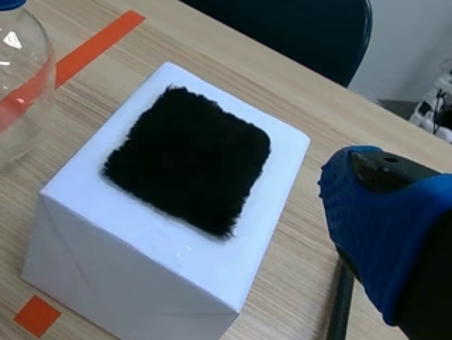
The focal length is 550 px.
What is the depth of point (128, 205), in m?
0.28
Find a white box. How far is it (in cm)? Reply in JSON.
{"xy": [161, 284], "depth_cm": 26.4}
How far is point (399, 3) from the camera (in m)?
1.50
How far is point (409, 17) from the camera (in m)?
1.55
